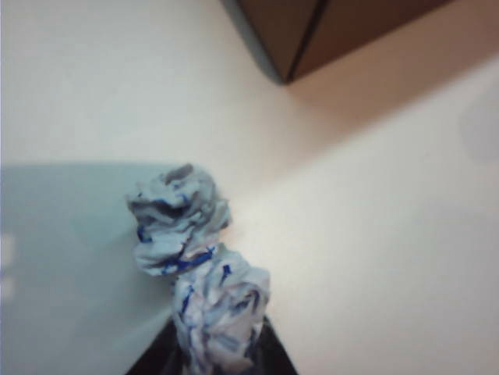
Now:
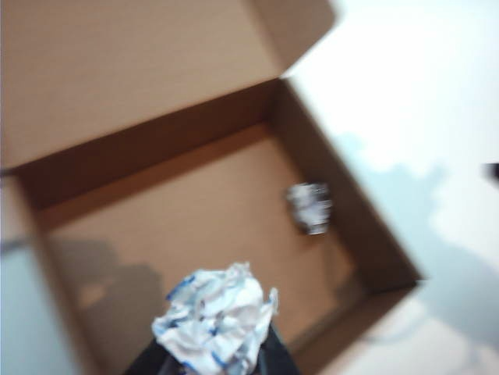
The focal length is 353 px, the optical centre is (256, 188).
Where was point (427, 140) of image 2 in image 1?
out of view
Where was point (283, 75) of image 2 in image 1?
out of view
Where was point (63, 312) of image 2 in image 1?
out of view
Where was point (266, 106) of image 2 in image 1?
out of view
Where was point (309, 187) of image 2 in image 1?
out of view
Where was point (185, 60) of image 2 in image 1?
out of view
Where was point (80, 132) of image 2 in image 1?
out of view
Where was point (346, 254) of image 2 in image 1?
out of view
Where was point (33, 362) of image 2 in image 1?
out of view
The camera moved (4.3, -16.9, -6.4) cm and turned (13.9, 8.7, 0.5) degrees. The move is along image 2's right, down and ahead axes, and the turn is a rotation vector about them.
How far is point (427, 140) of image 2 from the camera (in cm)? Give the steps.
Match in image 1: out of view, so can't triangulate
Depth ≈ 37.9 cm
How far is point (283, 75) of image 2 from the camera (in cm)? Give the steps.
Match in image 1: out of view, so can't triangulate
Depth ≈ 27.9 cm
